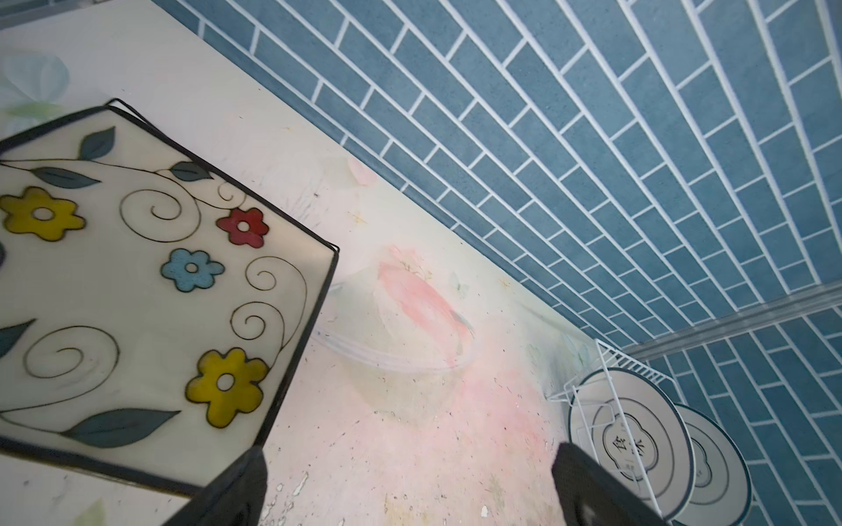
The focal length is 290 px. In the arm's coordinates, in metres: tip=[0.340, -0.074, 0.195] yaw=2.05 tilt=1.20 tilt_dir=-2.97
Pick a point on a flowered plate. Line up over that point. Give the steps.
Flowered plate: pixel (150, 292)
Going straight down, the gripper lands at: (248, 493)
Offset right in the image ≈ -0.101 m
Offset up in the image ≈ 0.103 m
Image right, in the arm's axes = (cos(yaw), sin(yaw)) = (cos(2.05), sin(2.05)) = (-0.461, 0.887)
Image up, in the arm's axes = (-sin(yaw), cos(yaw)) = (-0.887, -0.461)
Move = offset right × image right + offset up × image up = -0.101 × (-0.461, 0.887) + 0.103 × (-0.887, -0.461) = (-0.045, -0.137) m
New position = tip + move = (0.340, -0.074) + (-0.045, -0.137) = (0.295, -0.211) m
Distance to move = √((-0.045)² + (-0.137)²) = 0.144 m
Lined up to begin with (within 0.02 m)? 0.144 ≥ 0.02, so no
